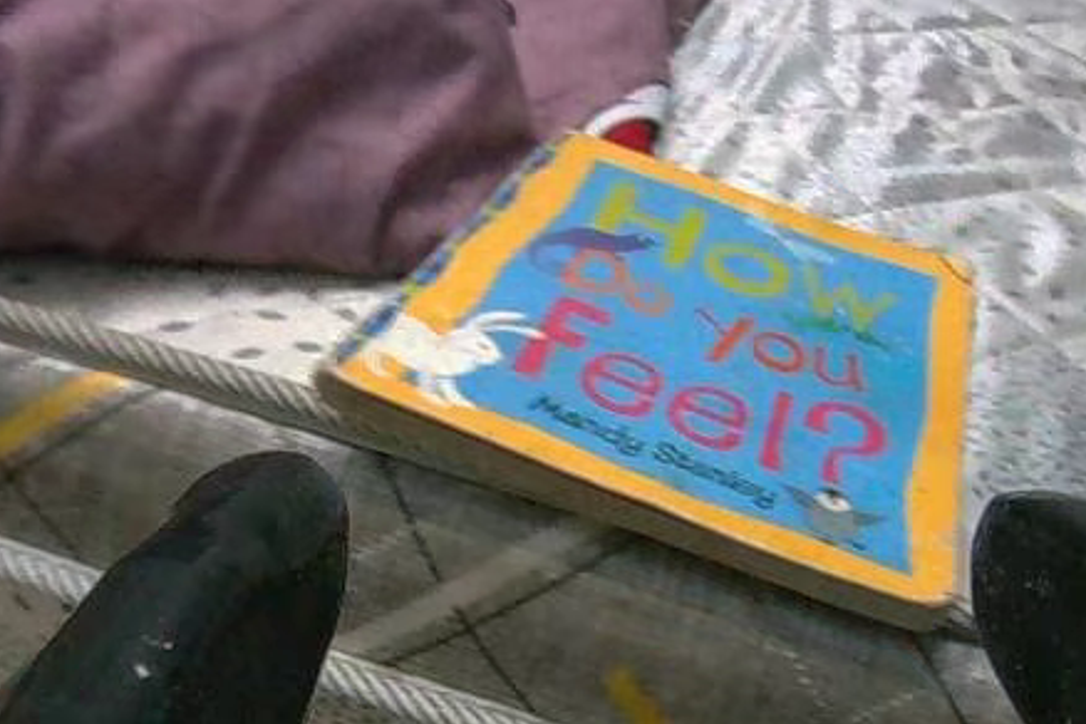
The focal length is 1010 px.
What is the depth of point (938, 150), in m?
0.469
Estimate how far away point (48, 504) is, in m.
0.291
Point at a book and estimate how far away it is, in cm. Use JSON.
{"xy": [707, 350], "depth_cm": 30.0}
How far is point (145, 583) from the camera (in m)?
0.070
